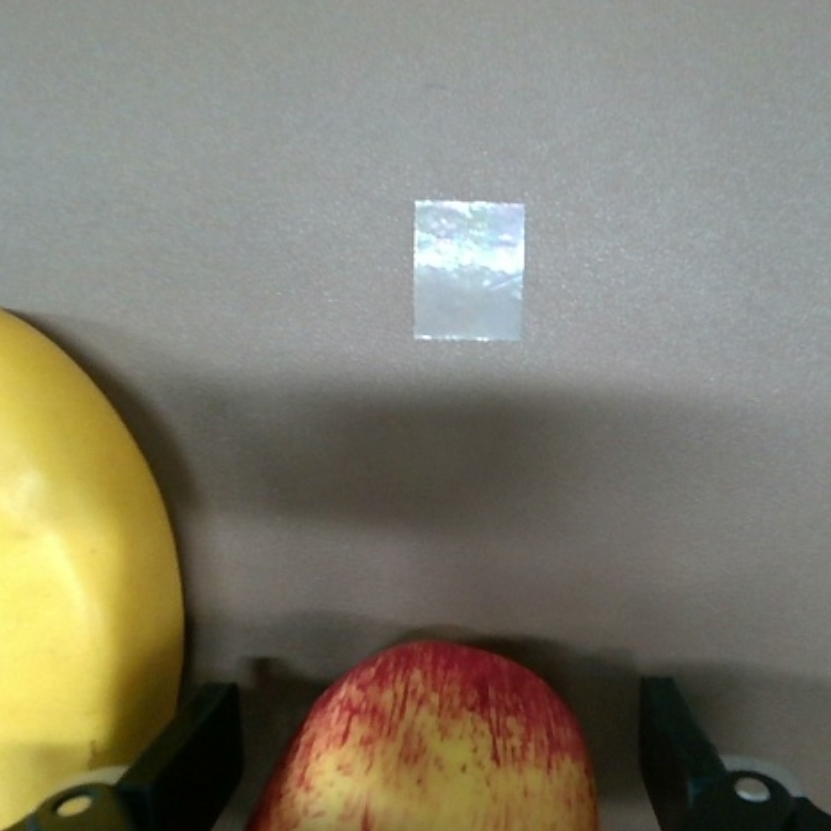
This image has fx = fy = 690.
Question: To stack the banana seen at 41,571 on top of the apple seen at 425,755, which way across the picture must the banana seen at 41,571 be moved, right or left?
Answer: right

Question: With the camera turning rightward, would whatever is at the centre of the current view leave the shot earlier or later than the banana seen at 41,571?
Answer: later

